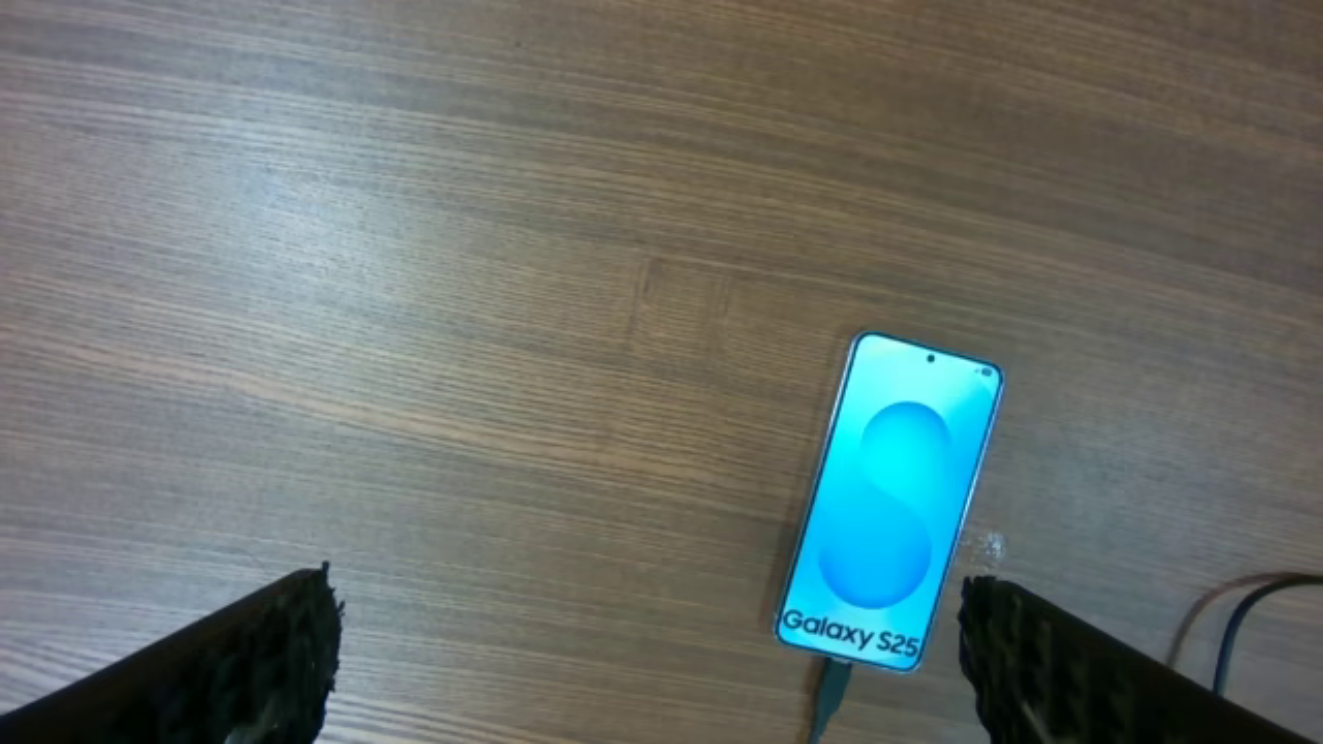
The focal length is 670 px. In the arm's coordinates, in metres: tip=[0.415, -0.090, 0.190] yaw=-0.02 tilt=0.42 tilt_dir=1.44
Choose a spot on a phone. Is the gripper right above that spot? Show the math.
Phone: pixel (920, 393)
Where the gripper would land: (636, 429)
Offset right in the picture: about 0.126 m
Offset up in the picture: about 0.018 m
Picture right, in the arm's axes = (cos(yaw), sin(yaw)) = (cos(-0.02), sin(-0.02)) = (1.000, -0.020)
Picture up, in the arm's axes = (-sin(yaw), cos(yaw)) = (0.020, 1.000)
Move = offset right * picture right + offset up * picture up = 0.126 * (1.000, -0.020) + 0.018 * (0.020, 1.000) = (0.126, 0.015) m
New position = tip + move = (0.415, -0.090) + (0.126, 0.015) = (0.541, -0.075) m
Distance to move = sqrt(0.126^2 + 0.015^2) = 0.127 m
Lined up (within 0.02 m)? 0.127 >= 0.02, so no
